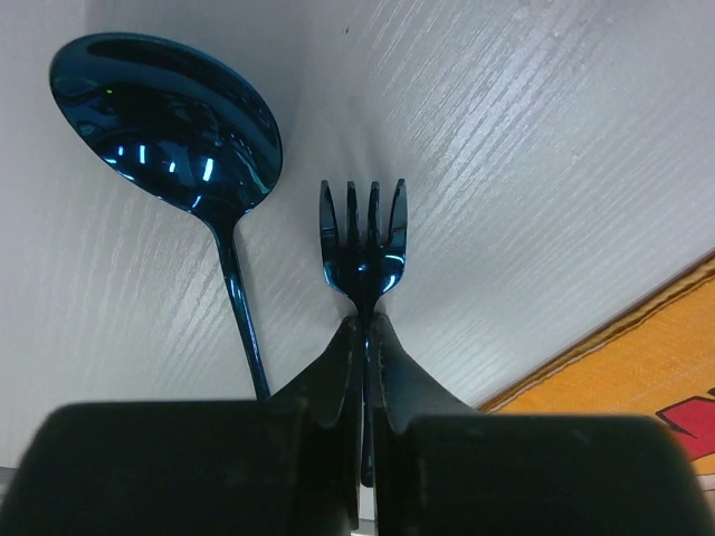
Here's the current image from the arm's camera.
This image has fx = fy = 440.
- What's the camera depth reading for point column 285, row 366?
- Roughly 6.4 inches from the viewpoint.
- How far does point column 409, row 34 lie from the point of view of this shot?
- It's 3.3 inches away.
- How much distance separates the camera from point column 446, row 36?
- Roughly 3.3 inches from the viewpoint.
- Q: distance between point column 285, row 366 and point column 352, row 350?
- roughly 2.5 inches
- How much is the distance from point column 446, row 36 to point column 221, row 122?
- Roughly 1.8 inches.
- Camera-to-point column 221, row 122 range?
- It's 3.2 inches away.
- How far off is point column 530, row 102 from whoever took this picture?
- About 3.7 inches.
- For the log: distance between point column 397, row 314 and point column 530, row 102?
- I'd say 3.0 inches.
